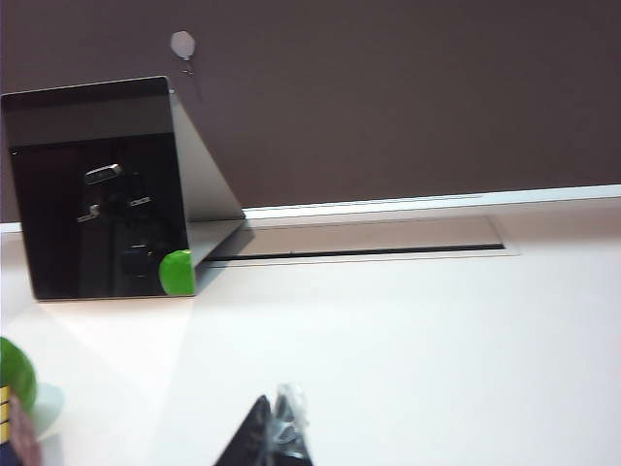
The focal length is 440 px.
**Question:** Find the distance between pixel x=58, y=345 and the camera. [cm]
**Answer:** 43.0

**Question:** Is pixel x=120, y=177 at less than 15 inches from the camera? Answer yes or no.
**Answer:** no

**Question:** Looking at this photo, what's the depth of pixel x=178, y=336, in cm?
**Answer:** 42.1

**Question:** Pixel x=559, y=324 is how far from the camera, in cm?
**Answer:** 37.8

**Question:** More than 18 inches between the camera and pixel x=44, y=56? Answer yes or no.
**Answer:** yes

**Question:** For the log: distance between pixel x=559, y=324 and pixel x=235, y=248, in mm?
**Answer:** 386

